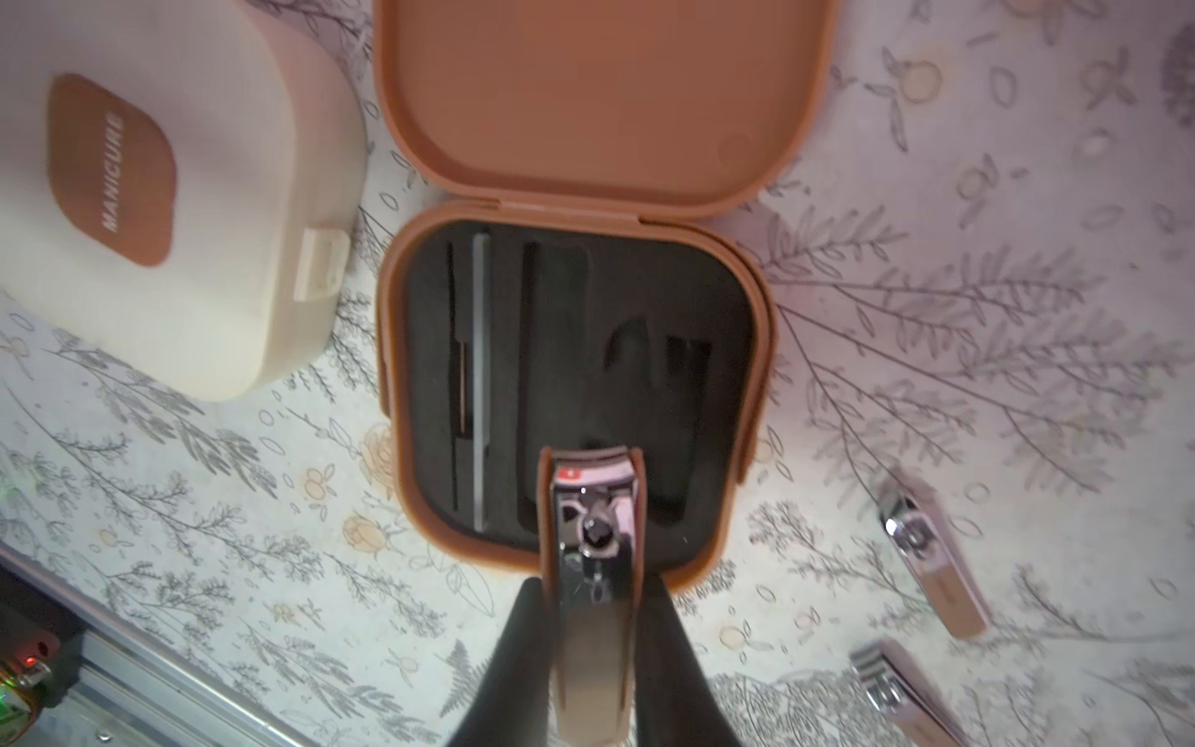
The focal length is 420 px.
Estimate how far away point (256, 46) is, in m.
0.099
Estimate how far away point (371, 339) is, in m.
0.149
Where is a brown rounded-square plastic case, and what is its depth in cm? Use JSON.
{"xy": [604, 120], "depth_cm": 10.9}
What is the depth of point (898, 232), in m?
0.110
